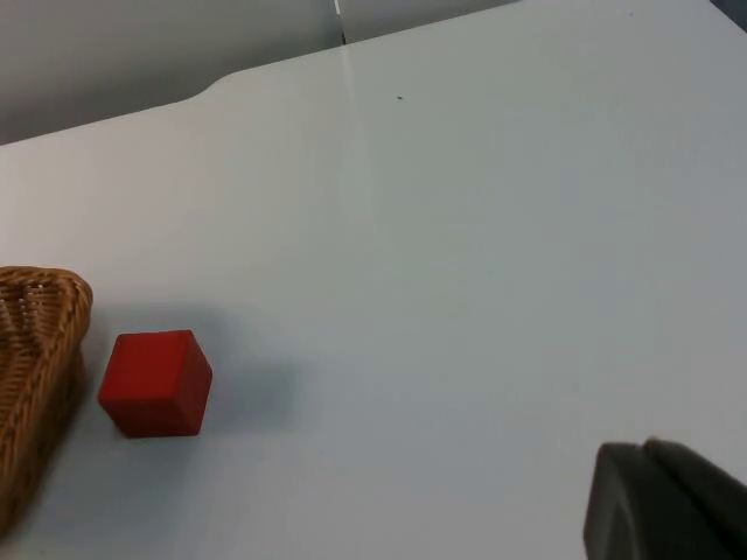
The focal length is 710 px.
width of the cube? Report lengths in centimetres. Close to 7 centimetres.
